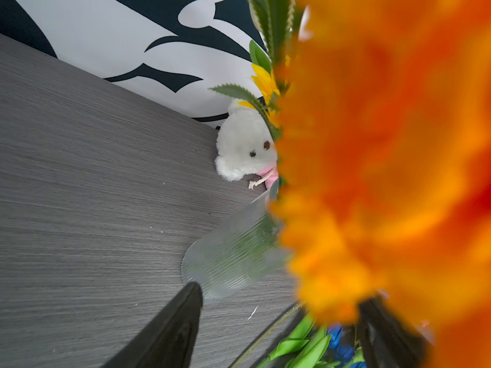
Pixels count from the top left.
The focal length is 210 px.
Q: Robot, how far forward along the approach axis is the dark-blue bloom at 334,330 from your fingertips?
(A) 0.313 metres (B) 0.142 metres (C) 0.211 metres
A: B
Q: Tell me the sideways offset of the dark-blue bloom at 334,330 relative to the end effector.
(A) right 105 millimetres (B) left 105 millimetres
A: A
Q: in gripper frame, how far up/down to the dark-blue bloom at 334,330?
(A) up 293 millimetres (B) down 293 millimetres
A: B
